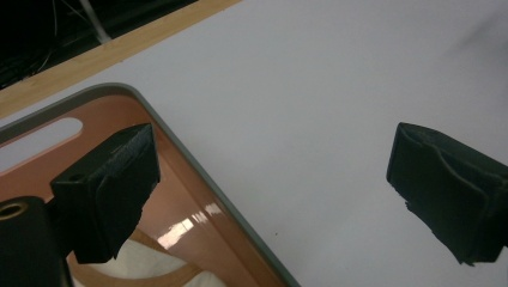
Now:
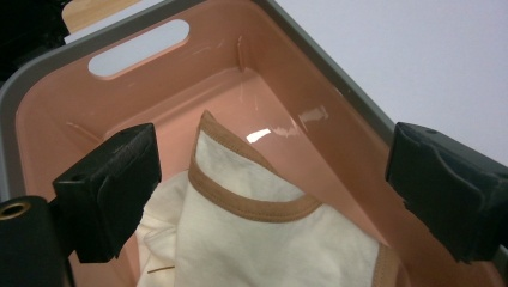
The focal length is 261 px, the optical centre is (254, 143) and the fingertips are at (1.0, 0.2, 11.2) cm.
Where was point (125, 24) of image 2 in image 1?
[19, 124]
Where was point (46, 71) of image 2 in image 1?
out of view
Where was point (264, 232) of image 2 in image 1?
out of view
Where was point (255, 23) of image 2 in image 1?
[142, 116]
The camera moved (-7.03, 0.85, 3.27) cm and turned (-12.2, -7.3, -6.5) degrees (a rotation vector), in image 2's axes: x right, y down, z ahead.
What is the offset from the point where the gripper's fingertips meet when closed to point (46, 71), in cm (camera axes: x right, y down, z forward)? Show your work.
Same point in image 1: out of view, so can't triangulate
Depth ≈ 18.3 cm
Right of the camera ≈ -14.8 cm
Down from the camera ≈ -5.2 cm
From the fingertips = (right, down, depth) − fingertips = (-14.8, -5.2, 18.3) − (1.0, 0.2, 11.2) = (-15.8, -5.4, 7.1) cm
Between the fingers? no
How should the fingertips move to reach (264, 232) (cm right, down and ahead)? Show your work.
Same point in image 1: out of view, so can't triangulate
Depth ≈ 16.8 cm
Right of the camera = (x − centre x) × depth / focal length = (264 − 254) × 16.8 / 261 = 0.6 cm
Down from the camera = (y − centre y) × depth / focal length = (232 − 143) × 16.8 / 261 = 5.7 cm
From the fingertips = (right, down, depth) − fingertips = (0.6, 5.7, 16.8) − (1.0, 0.2, 11.2) = (-0.4, 5.5, 5.6) cm
Between the fingers? no
